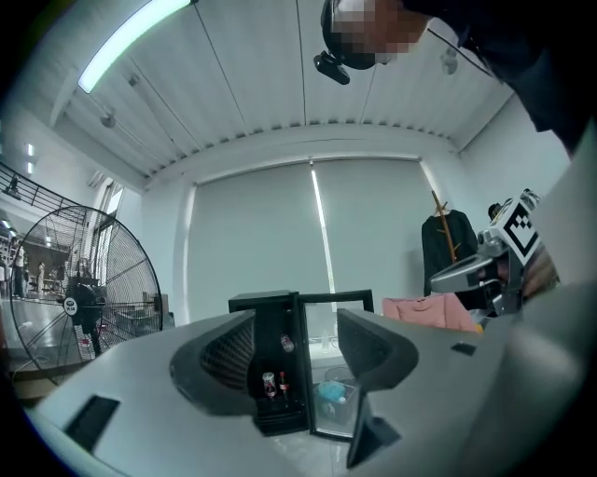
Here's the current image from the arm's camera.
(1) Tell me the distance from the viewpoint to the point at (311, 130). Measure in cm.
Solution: approx. 159.3 cm
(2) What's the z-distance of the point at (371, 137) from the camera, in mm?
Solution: approx. 1541 mm
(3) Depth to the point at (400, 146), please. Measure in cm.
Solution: approx. 159.0 cm
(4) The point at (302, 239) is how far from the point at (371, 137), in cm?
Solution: approx. 168.6 cm
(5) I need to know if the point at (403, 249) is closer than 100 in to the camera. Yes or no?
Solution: yes
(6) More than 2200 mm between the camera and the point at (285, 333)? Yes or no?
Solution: no
